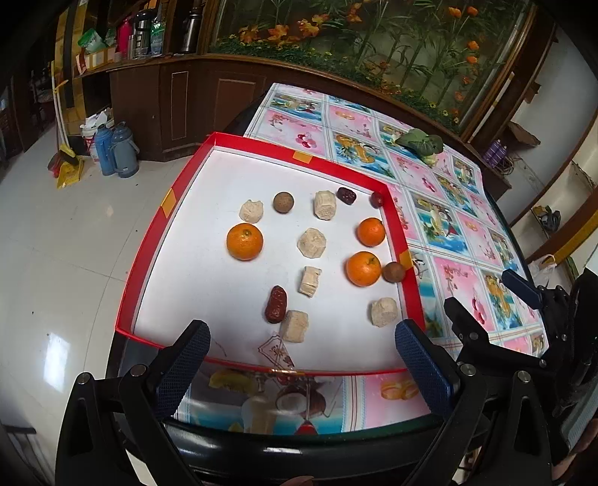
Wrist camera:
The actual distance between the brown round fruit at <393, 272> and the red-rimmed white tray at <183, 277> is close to 213 mm.
